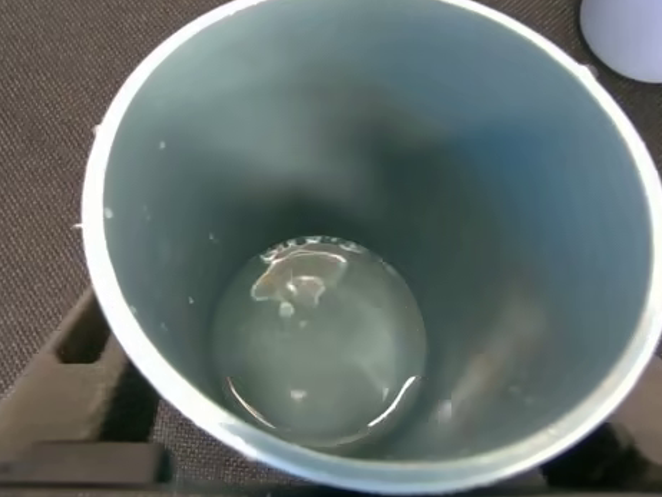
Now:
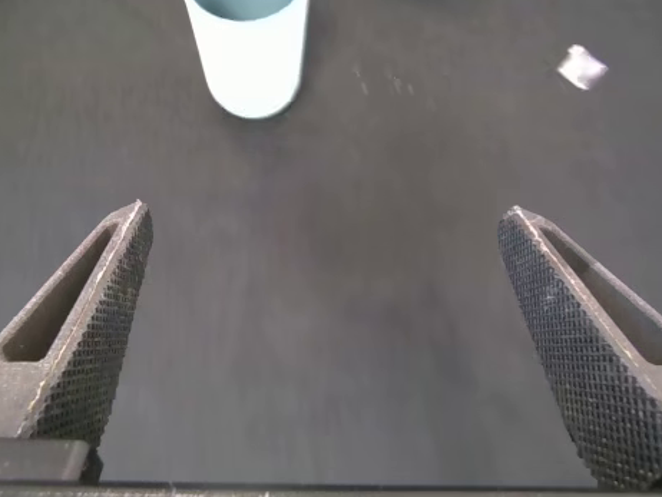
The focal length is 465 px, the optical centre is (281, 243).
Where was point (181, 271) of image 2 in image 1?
out of view
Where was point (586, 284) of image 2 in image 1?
on the gripper
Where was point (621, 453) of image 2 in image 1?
on the gripper
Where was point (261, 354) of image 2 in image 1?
out of view
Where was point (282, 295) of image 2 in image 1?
out of view
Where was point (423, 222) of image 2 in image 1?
out of view
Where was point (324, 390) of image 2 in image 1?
out of view
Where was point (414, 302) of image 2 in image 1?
out of view
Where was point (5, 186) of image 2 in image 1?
out of view
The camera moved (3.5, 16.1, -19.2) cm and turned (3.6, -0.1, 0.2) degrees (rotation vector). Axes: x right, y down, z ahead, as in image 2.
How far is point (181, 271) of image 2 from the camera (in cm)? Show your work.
In image 1: out of view, so can't triangulate
Estimated depth ≈ 29.5 cm
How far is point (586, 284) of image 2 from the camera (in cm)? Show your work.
In image 1: it moves with the camera, so can't triangulate
Estimated depth ≈ 9.5 cm
